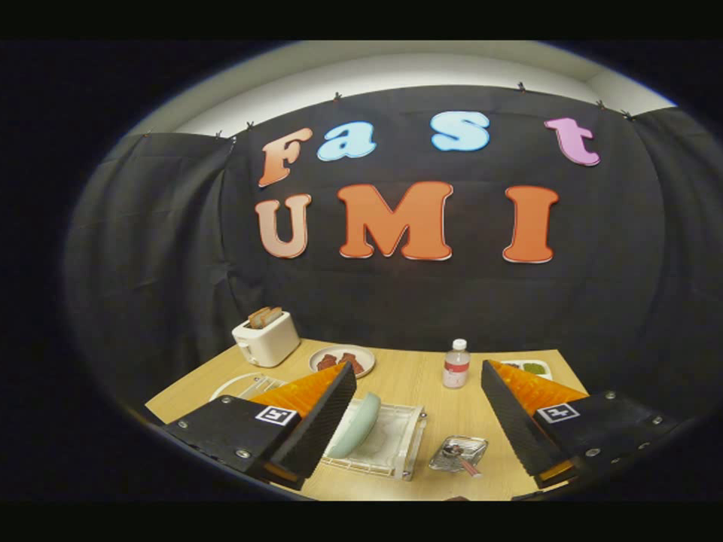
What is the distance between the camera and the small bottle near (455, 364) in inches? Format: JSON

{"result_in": 18.2}

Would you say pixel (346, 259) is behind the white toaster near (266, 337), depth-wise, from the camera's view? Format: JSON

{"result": true}

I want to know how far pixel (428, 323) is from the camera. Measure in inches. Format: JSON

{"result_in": 27.5}

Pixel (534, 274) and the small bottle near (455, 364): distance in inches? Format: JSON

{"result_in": 15.6}

